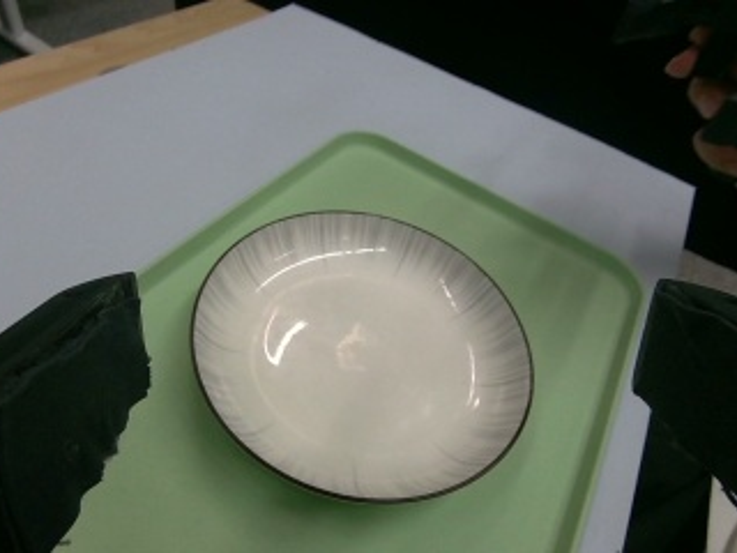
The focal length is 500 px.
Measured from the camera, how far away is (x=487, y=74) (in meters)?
0.78

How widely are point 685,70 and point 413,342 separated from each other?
23.7 centimetres

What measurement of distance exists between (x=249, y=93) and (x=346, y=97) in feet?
0.31

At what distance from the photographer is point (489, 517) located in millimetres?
249

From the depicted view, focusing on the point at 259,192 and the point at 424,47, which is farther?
the point at 424,47

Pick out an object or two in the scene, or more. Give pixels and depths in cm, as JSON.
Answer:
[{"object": "light green tray", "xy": [593, 312], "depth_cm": 35.9}]

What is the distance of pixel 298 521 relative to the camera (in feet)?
0.74

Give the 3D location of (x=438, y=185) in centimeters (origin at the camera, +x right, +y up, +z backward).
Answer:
(5.8, 7.6, -42.2)

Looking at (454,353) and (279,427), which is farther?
(454,353)

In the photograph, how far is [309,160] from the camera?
1.288ft

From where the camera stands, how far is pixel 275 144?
417 millimetres

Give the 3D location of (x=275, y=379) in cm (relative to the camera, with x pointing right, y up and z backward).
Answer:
(-5.0, -5.5, -26.5)

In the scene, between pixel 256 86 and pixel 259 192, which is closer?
pixel 259 192

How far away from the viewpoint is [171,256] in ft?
0.98

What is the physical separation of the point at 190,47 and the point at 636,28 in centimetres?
40.4

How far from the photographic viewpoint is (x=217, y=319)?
26.4 cm

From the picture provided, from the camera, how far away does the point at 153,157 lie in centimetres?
37.4

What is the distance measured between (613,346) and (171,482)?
0.28 metres
